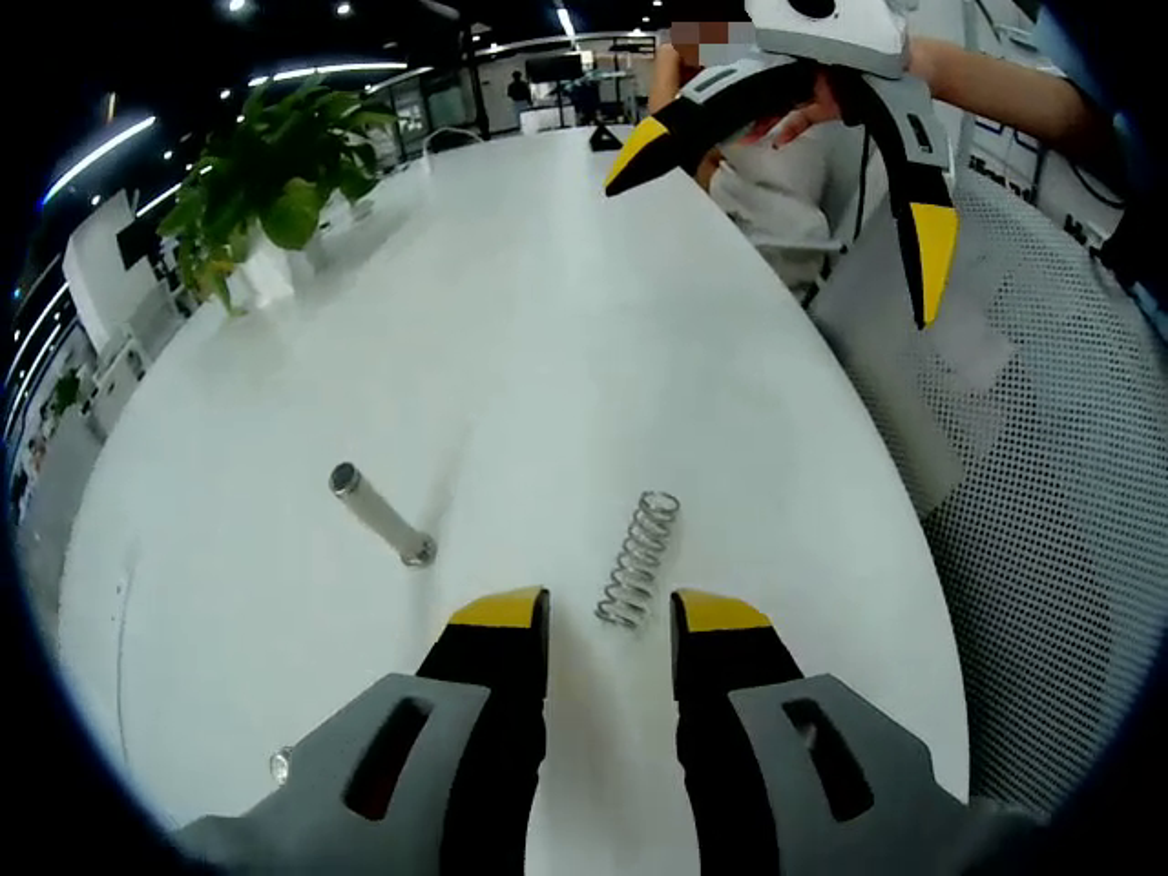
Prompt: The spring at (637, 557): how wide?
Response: I'd estimate 17 millimeters.

